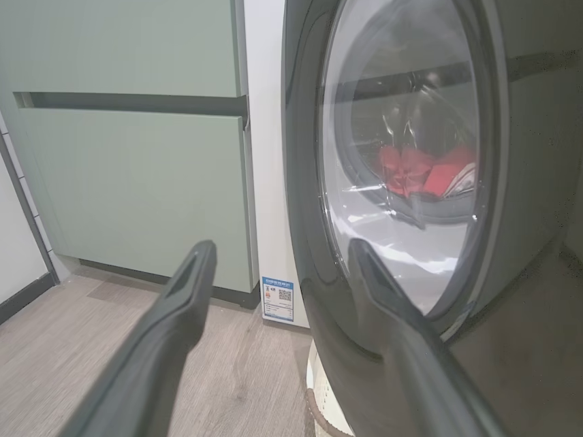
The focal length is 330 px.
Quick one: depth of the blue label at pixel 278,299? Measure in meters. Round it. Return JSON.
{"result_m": 0.73}
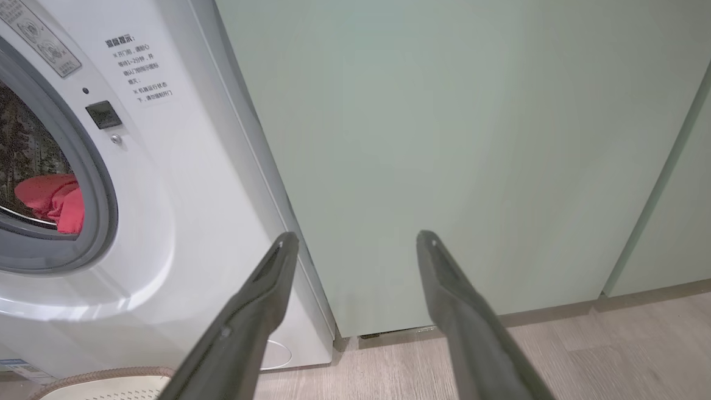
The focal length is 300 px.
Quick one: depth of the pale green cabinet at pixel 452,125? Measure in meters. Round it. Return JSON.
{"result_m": 0.29}
